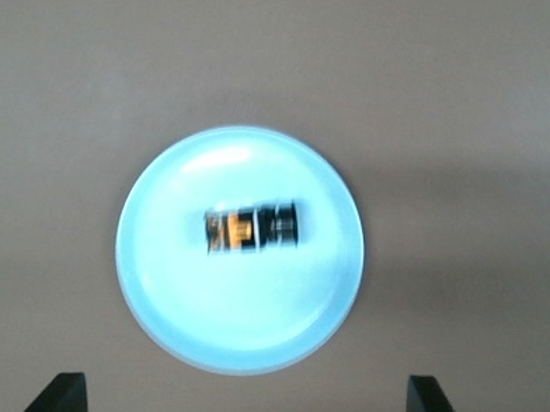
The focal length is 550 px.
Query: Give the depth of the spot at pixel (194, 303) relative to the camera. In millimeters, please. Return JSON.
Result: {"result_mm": 426}
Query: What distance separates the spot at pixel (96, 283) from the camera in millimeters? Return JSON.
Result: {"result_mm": 432}
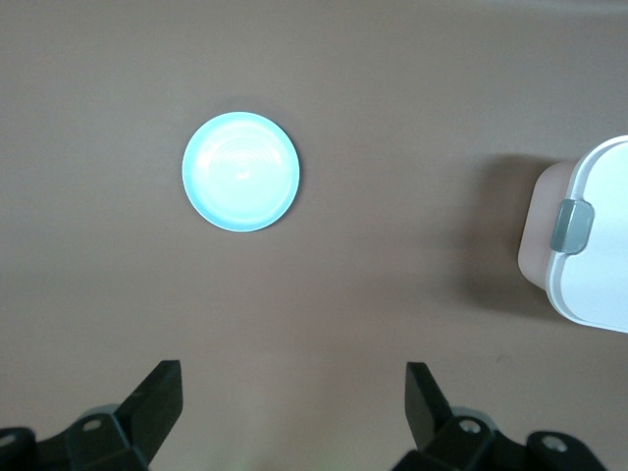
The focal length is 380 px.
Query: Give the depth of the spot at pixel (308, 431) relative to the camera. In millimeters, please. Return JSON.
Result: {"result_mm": 675}
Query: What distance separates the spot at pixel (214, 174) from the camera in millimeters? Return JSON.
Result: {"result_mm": 607}
